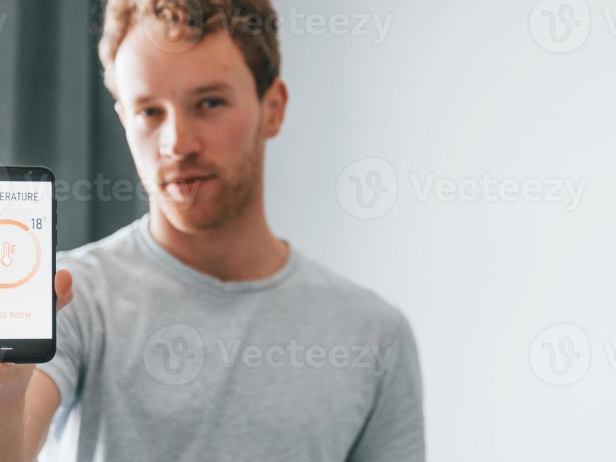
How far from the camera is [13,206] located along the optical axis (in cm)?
87

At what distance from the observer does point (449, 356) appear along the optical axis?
1.90 metres

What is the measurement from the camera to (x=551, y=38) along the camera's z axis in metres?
1.83

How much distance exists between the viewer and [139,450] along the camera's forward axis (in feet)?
3.53

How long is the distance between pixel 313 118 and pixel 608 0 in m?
0.61

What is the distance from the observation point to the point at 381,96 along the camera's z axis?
1.97 m

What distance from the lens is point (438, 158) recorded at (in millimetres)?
1918

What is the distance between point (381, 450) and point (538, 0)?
3.23 ft

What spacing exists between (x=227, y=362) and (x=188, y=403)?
0.07 m

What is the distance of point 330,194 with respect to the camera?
204 cm

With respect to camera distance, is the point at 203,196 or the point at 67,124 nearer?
the point at 203,196

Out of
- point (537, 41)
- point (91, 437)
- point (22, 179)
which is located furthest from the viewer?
point (537, 41)

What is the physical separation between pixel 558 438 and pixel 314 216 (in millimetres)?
641

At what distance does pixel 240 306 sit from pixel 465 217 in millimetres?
814

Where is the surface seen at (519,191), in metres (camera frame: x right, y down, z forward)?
(0.39, -0.07, 1.85)

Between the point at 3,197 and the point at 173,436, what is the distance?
0.37 metres

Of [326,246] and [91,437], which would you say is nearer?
[91,437]

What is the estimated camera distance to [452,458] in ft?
6.21

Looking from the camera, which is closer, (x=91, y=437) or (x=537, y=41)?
(x=91, y=437)

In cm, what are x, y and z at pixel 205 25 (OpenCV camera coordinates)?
(-12, -25, 119)

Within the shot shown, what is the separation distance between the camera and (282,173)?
2.09 m

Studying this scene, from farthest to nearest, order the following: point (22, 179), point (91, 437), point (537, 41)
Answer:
point (537, 41) → point (91, 437) → point (22, 179)

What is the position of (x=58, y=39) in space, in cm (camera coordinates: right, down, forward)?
(-48, -37, 185)
